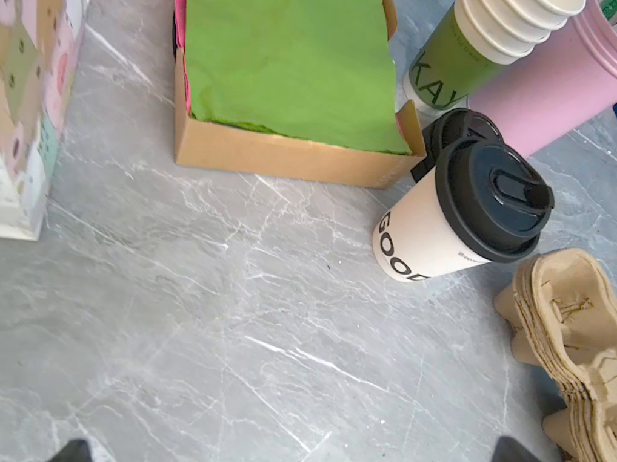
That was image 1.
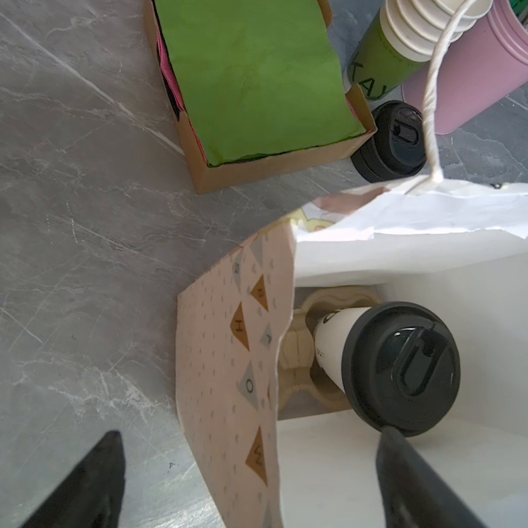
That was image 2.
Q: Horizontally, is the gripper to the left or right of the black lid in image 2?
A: left
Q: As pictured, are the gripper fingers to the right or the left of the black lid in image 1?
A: left
